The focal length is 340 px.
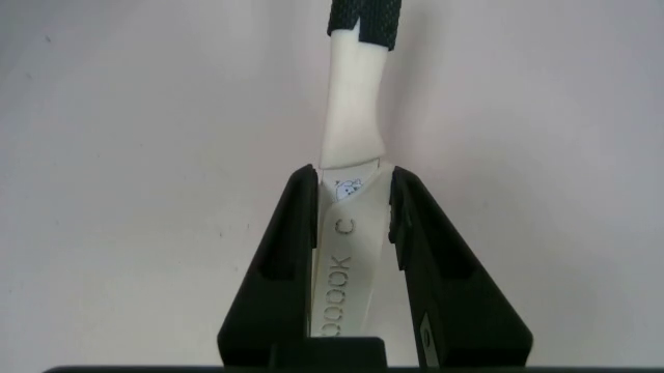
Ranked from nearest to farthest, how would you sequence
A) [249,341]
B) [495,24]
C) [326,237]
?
[249,341]
[326,237]
[495,24]

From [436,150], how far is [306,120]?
0.218 ft

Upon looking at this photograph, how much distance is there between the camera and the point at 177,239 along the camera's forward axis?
17.0cm

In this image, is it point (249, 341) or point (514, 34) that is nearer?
point (249, 341)

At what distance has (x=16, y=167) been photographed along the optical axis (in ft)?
0.56

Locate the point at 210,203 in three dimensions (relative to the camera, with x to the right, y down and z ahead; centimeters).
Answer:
(-5.9, 0.8, 16.9)

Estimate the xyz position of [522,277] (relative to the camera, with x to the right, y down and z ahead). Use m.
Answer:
(0.100, 0.047, 0.175)

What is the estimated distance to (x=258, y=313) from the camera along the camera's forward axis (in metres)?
0.07

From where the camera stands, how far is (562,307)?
0.577 ft

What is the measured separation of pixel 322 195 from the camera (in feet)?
0.38

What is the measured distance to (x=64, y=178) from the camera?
16.9 centimetres

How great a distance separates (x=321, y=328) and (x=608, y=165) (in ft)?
0.53

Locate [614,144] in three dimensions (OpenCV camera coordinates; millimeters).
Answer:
(142, -21, 166)

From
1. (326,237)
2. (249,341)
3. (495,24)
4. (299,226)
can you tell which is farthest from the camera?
(495,24)

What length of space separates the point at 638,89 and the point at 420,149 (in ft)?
0.35

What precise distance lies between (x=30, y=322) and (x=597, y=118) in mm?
304

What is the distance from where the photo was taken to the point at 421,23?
0.538 feet

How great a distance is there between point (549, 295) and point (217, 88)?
0.655 feet

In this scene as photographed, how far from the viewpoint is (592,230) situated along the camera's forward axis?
0.17m

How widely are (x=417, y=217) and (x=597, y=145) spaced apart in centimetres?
13.4

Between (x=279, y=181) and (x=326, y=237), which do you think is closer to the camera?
(x=326, y=237)

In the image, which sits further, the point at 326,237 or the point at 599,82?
the point at 599,82

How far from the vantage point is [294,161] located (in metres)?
0.17
